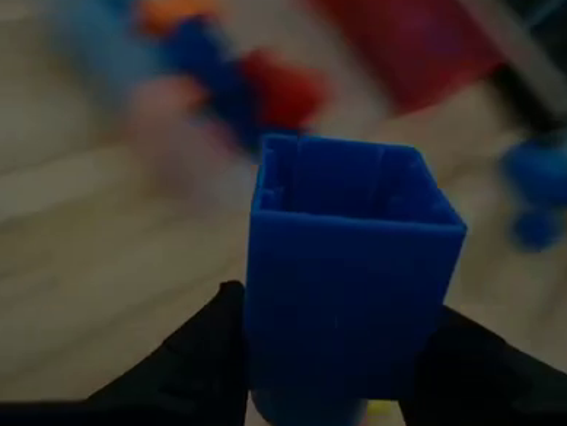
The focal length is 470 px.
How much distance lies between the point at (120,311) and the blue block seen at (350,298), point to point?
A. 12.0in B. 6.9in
B. 6.9in
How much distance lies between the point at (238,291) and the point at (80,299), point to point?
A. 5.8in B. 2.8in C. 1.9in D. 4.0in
A. 5.8in
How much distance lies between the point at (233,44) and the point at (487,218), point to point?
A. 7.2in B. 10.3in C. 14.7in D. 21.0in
B. 10.3in
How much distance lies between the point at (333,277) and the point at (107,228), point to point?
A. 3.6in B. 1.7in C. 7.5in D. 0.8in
C. 7.5in
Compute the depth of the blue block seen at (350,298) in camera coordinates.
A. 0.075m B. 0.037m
A. 0.075m
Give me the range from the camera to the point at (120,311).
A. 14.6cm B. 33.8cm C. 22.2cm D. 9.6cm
C. 22.2cm
